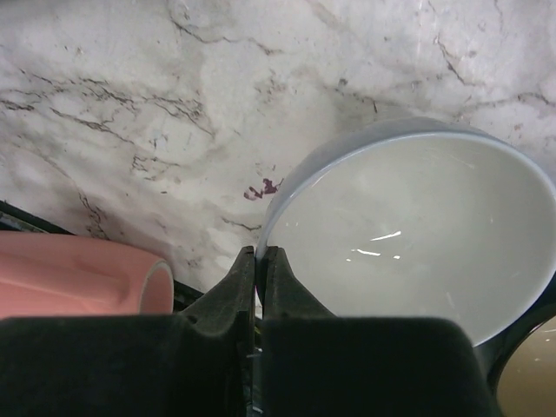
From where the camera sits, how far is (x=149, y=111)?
0.18 m

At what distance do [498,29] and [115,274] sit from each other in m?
0.22

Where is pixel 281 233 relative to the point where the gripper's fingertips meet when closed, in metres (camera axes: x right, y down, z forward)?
(0.006, -0.010, 0.002)

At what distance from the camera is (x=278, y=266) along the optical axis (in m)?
0.12

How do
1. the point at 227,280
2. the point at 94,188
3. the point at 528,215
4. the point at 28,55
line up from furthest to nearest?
the point at 94,188 → the point at 28,55 → the point at 528,215 → the point at 227,280

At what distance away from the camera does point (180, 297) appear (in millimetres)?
242

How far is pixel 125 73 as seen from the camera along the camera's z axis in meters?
0.17

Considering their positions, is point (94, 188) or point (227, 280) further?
point (94, 188)

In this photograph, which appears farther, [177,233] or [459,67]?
[177,233]

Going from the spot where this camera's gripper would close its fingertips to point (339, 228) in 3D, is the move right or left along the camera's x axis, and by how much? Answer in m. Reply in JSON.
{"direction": "right", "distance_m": 0.034}

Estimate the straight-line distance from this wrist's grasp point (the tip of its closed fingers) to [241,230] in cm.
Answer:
6.5

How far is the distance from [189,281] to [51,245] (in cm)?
8.6

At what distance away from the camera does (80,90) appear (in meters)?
0.18

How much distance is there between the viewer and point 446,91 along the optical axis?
0.17 metres

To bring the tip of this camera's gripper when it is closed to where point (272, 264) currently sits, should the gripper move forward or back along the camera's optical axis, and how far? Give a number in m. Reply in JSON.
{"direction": "back", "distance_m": 0.029}

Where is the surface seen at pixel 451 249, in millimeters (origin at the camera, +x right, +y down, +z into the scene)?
(83, 19, 165)

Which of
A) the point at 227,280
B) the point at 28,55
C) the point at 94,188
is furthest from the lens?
the point at 94,188

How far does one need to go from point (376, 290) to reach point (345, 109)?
0.308 ft

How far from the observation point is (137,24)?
0.16m

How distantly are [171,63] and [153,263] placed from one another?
0.11 m

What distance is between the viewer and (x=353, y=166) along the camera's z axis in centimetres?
14.8

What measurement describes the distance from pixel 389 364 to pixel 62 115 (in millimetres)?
216

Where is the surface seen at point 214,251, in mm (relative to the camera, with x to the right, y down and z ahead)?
(-43, 26, 219)

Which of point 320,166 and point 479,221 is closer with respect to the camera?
point 320,166

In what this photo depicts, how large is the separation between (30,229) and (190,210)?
11.6 cm

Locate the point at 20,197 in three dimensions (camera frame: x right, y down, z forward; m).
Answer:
(-0.166, -0.009, 0.215)

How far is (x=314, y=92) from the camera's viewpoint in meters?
0.17
